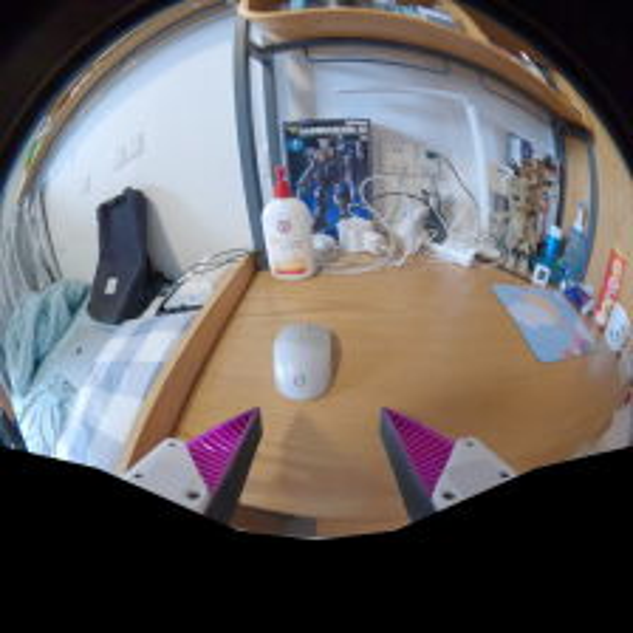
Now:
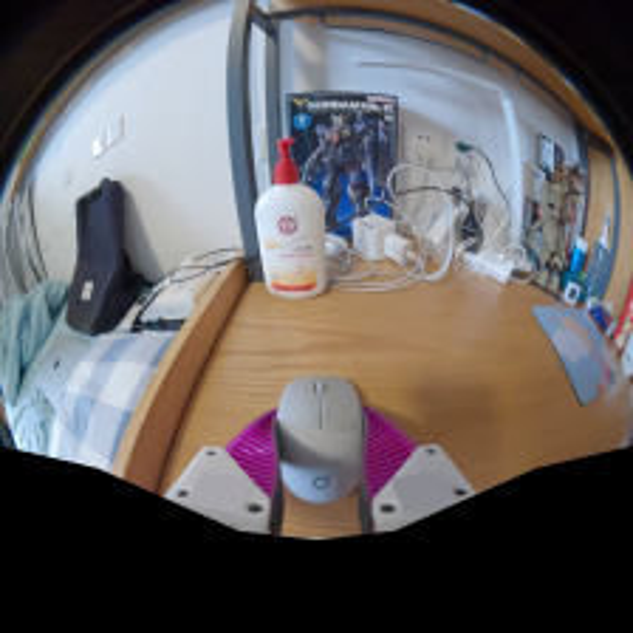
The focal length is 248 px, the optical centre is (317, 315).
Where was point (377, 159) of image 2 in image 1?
[355, 173]
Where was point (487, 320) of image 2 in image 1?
[443, 293]
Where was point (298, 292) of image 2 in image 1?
[293, 275]
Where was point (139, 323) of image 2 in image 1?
[163, 310]
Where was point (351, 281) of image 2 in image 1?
[335, 267]
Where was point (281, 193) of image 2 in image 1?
[279, 204]
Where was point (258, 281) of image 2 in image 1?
[264, 269]
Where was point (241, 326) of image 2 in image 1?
[252, 299]
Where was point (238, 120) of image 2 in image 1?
[247, 149]
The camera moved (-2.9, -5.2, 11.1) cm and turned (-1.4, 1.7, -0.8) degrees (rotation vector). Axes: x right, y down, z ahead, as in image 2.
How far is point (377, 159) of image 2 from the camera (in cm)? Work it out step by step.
Match in image 1: (355, 173)
Lens distortion: too large to triangulate
Estimated depth ~ 35.8 cm
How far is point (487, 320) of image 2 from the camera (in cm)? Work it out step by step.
Match in image 1: (443, 293)
Lens distortion: too large to triangulate
Estimated depth ~ 28.4 cm
